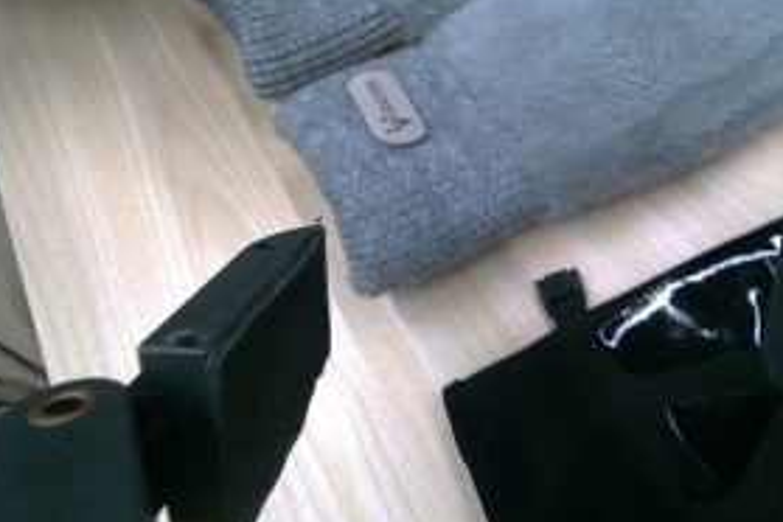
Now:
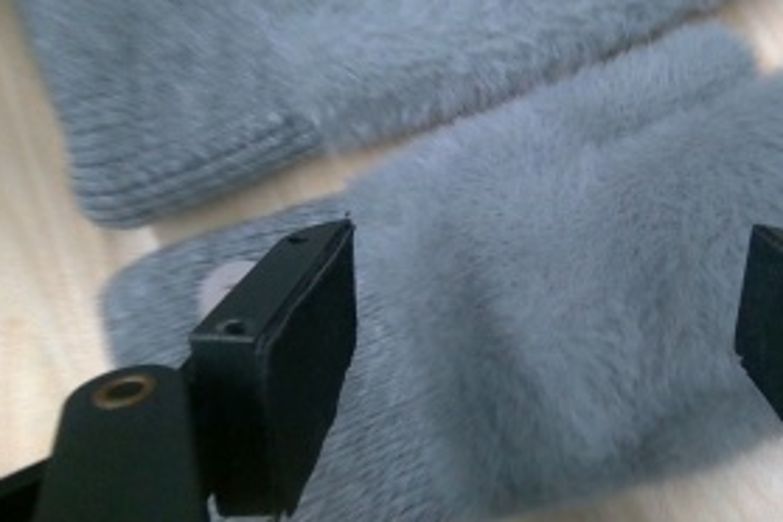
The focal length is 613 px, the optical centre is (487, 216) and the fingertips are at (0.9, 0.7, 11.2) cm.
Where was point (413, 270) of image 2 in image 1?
[485, 56]
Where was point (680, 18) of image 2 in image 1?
out of view
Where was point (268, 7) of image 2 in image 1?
out of view
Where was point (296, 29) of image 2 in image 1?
out of view
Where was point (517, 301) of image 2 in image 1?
[557, 50]
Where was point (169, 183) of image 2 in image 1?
[308, 53]
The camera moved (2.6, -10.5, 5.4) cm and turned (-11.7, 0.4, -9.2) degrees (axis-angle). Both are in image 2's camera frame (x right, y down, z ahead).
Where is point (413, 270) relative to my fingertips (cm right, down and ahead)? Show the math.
Same point in image 1: (485, 56)
Lens distortion: small
Corrected for the turn = (485, 56) rotated by (11.7, -0.4, 9.2) degrees = (519, -85)
Disparity in y = -85 − 270 = -355 px
Pixels from centre = -85 − 216 = -301 px
Depth = (focal length × move down − pixels from centre × move ahead) / disparity = (613 × (-10.5) − (-301) × 5.4) / (-355) = (-6436.5 − (-1625.4)) / (-355) = -4811.1 / (-355) = 13.6 cm
Right of the camera = (x − centre x) × depth / focal length = (413 − 487) × 13.6 / 613 = -1.6 cm
Down from the camera = (y − centre y) × depth / focal length = (270 − 216) × 13.6 / 613 = 1.2 cm
From the fingertips = (right, down, depth) − fingertips = (-1.6, 1.2, 13.6) − (0.9, 0.7, 11.2) = (-2.5, 0.5, 2.4) cm
Between the fingers? no
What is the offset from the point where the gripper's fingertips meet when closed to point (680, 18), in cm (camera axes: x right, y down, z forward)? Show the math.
Same point in image 1: out of view, so can't triangulate
Estimated depth ≈ 16.8 cm
Right of the camera = (x − centre x) × depth / focal length = (680 − 487) × 16.8 / 613 = 5.3 cm
Down from the camera = (y − centre y) × depth / focal length = (18 − 216) × 16.8 / 613 = -5.4 cm
From the fingertips = (right, down, depth) − fingertips = (5.3, -5.4, 16.8) − (0.9, 0.7, 11.2) = (4.4, -6.1, 5.6) cm
Between the fingers? no
